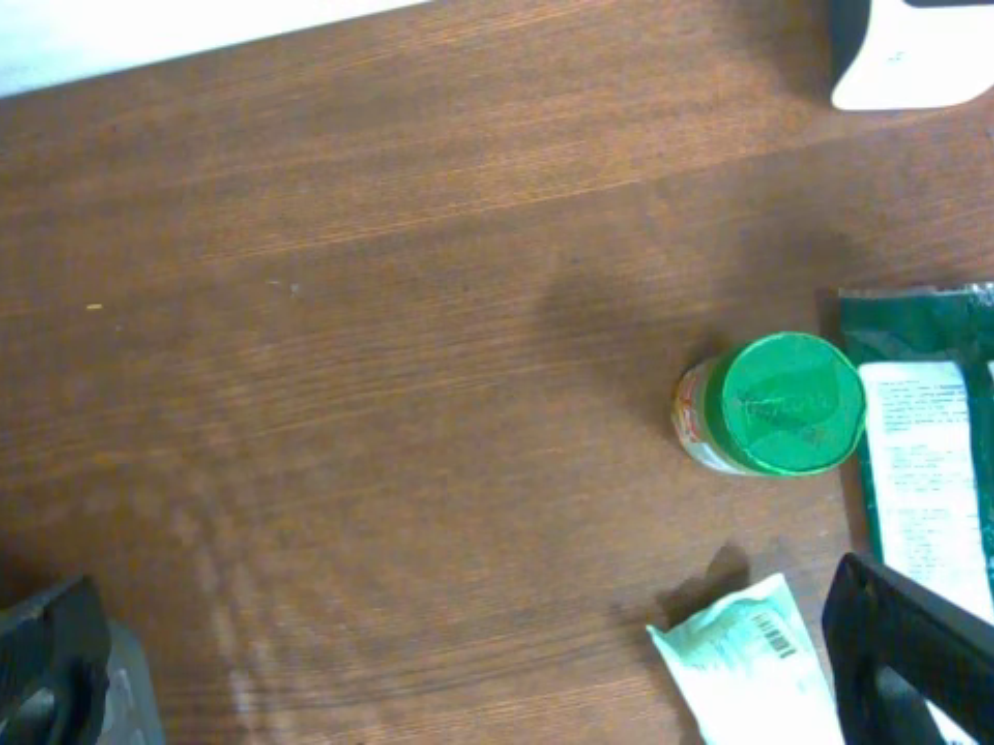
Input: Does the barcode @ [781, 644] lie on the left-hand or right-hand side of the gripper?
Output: Hmm, right.
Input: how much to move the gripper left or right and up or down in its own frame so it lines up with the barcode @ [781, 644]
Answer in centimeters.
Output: Move the gripper 16.9 cm right and 20.0 cm down.
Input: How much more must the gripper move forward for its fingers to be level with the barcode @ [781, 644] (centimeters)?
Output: About 17.3 cm along the axis.
